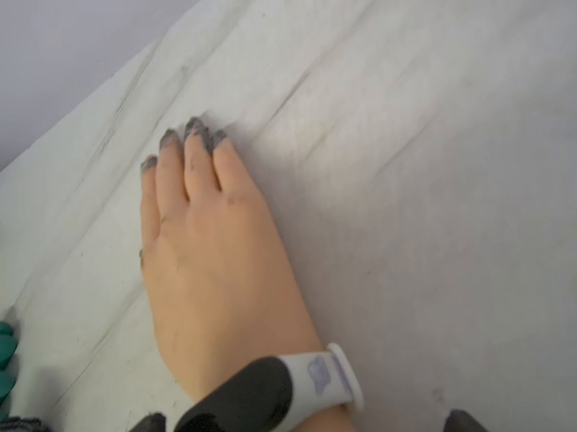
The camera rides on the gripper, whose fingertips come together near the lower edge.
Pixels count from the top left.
distance from camera to the watch?
~9.1 cm

How much lateral travel brings the tool tip in line with the watch?
1.7 cm to the left

